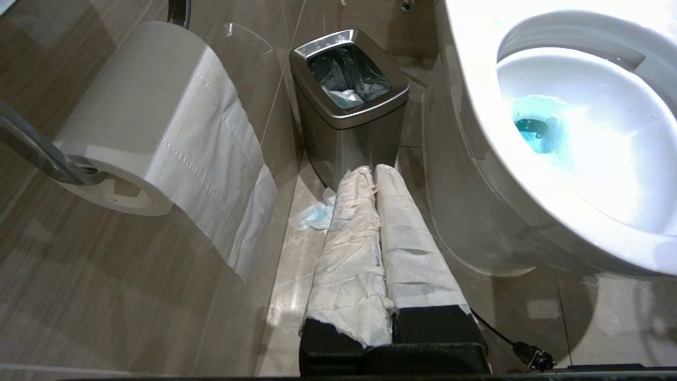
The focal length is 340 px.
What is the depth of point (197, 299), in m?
0.436
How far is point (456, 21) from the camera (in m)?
0.528
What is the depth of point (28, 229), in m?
0.210
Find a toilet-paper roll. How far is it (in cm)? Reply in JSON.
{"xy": [158, 128], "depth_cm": 18.6}
